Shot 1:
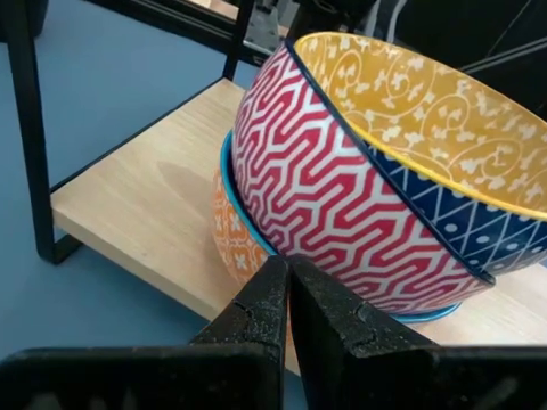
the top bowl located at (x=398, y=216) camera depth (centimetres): 10.1
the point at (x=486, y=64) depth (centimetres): 48.7
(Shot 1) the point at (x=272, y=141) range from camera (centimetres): 11.5
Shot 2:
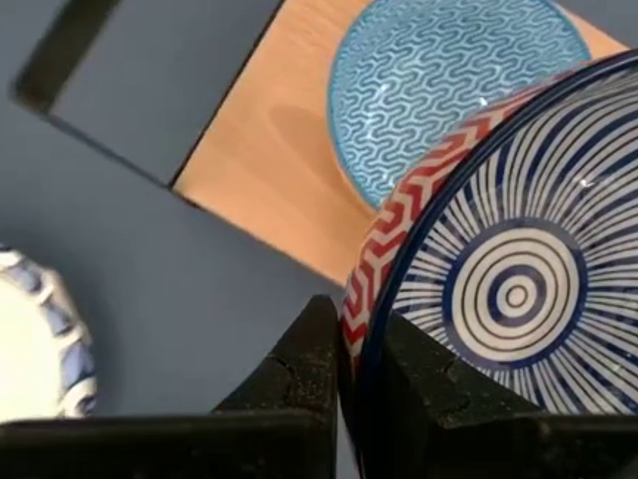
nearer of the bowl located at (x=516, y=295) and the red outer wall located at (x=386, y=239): red outer wall
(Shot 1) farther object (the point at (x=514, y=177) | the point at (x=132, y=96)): point at (x=132, y=96)
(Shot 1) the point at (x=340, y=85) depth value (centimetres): 18.0
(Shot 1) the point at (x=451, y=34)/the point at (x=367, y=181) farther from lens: point at (x=451, y=34)
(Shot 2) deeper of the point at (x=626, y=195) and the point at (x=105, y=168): point at (x=105, y=168)
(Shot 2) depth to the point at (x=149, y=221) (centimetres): 28.6
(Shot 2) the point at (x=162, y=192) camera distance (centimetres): 28.8
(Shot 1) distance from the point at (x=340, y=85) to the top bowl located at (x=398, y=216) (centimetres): 9.9
